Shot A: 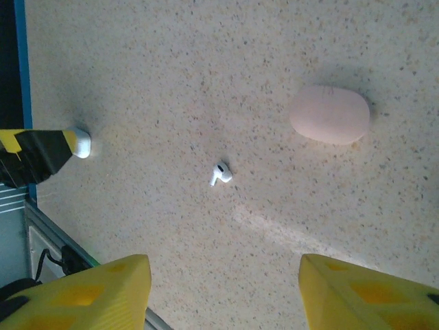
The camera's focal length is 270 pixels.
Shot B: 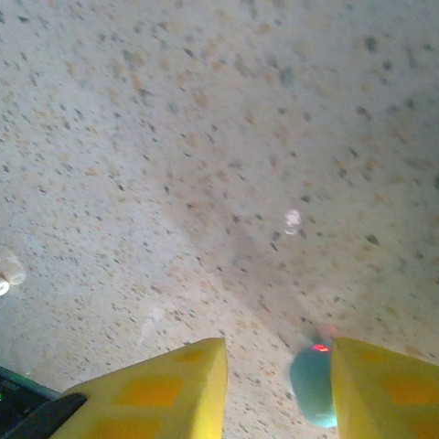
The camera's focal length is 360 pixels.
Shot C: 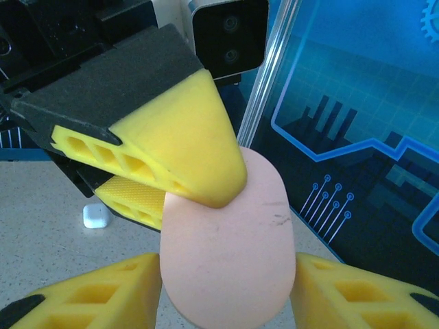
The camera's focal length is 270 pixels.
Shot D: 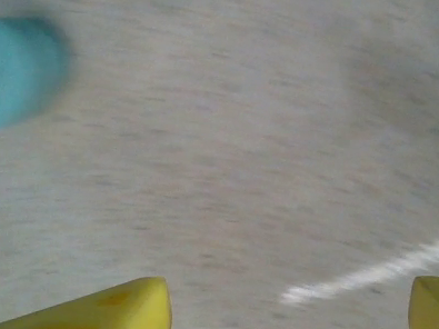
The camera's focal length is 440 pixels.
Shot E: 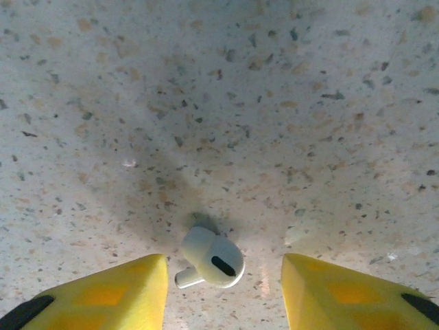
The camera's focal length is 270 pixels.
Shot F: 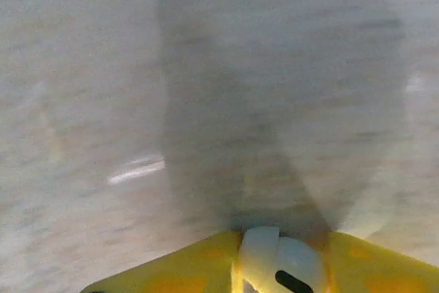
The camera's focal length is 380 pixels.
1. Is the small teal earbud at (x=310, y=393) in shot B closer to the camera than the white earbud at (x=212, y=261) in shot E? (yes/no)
no
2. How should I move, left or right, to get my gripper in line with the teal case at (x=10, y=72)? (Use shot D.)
left
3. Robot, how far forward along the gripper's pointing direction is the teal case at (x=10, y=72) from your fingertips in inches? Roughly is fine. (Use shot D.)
4
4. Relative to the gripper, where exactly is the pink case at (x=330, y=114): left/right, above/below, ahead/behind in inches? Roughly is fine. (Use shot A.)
3 right, then 1 up, then 5 forward
